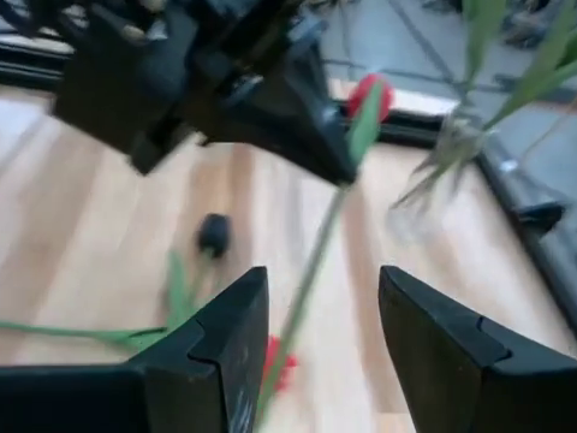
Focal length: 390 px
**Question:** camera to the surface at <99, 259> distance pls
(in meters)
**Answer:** Looks like 0.344 meters.

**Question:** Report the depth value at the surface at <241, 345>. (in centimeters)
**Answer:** I'd say 6.9 centimeters.

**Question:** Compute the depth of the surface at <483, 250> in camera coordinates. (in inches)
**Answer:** 17.8 inches or so.

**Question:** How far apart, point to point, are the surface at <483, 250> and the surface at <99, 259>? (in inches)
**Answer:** Best guess: 16.2 inches.

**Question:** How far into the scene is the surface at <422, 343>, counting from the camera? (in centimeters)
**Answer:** 7.7 centimeters.

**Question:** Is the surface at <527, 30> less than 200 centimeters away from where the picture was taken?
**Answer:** no

